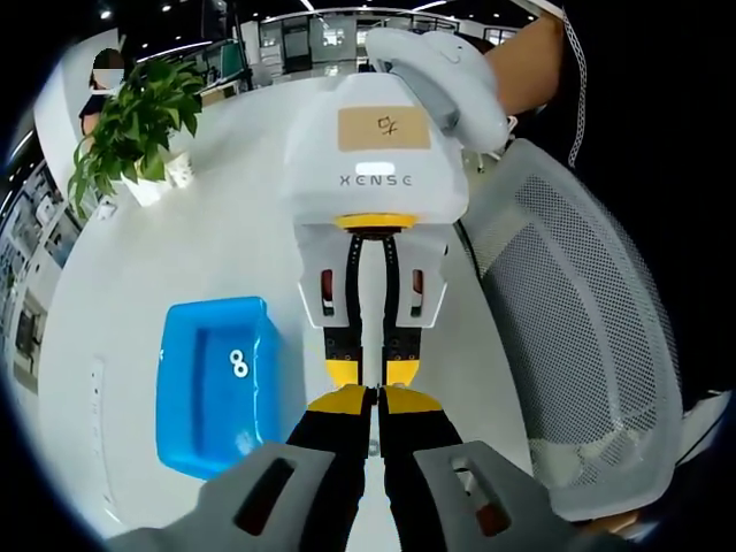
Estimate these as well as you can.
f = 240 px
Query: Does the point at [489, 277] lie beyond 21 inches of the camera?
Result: No
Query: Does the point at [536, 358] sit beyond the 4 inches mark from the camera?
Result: Yes
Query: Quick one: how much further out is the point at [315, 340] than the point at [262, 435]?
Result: Around 3.6 inches
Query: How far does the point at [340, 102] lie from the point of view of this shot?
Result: Around 2.3 inches
